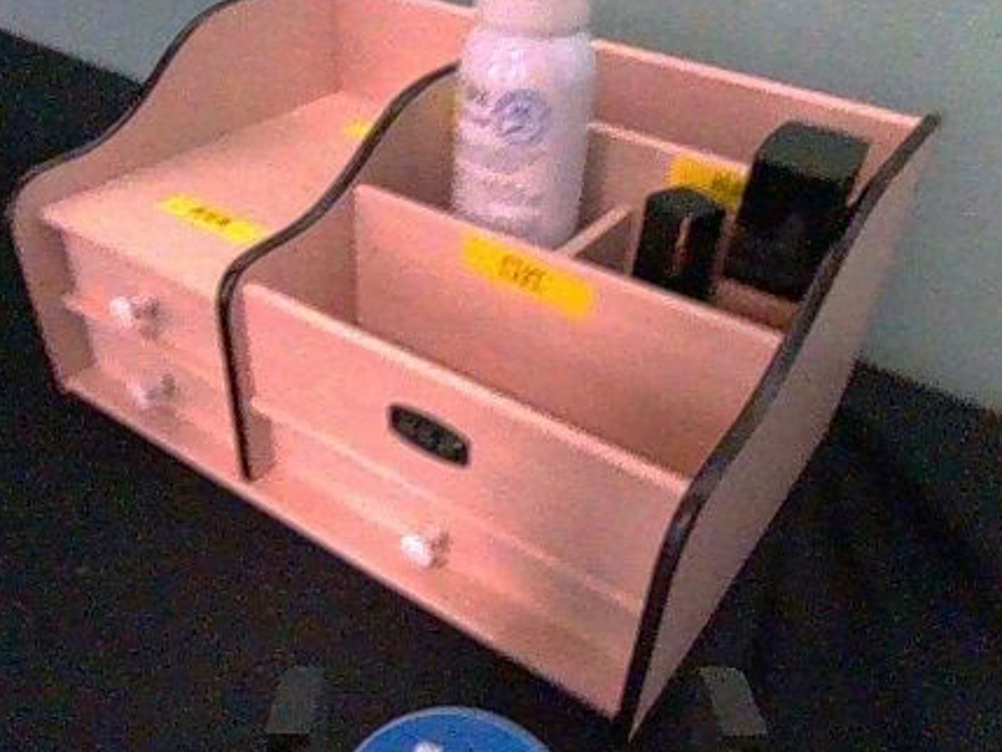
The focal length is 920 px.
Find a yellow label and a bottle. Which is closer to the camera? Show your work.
Yellow label: at (491, 260), depth ≈ 30.6 cm
Bottle: at (529, 54), depth ≈ 27.7 cm
Depths: 27.7 < 30.6
Closer: bottle
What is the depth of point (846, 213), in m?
0.265
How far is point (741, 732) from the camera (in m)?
0.146
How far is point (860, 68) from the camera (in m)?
0.390
